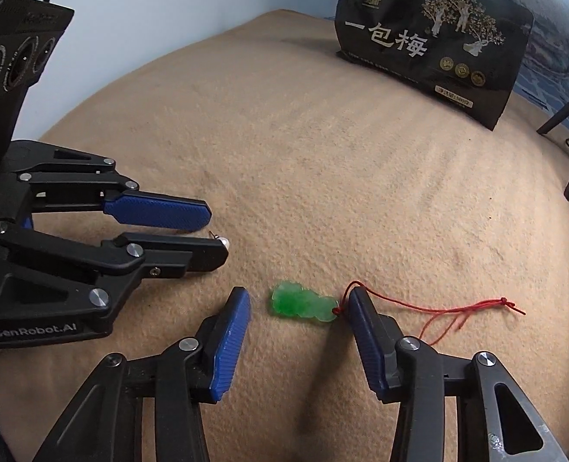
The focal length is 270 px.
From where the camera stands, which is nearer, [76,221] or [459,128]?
[76,221]

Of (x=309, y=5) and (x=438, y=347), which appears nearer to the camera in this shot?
(x=438, y=347)

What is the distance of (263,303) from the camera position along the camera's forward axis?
0.127m

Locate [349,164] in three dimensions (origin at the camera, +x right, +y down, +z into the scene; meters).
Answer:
(0.045, -0.046, 0.176)

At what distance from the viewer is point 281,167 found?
17.7 centimetres

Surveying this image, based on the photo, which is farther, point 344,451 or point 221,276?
point 221,276

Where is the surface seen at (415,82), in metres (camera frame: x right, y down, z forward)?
(0.150, -0.172, 0.247)

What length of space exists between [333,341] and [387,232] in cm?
6.8

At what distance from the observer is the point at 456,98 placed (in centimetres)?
21.9

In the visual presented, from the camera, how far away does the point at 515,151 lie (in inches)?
7.47

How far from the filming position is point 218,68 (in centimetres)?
28.9

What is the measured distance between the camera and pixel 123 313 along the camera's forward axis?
0.126 meters

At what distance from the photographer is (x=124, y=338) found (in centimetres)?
11.8

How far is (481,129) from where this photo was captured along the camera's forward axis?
0.207 meters

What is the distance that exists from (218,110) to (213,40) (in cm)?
28.4

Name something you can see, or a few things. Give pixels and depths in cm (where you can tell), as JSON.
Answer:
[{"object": "red cord", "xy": [434, 311]}, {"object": "green jade pendant", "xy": [302, 305], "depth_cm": 12.0}, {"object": "pearl", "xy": [226, 243]}]

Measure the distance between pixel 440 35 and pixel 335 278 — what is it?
0.282m

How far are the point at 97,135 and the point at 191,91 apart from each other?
119 mm
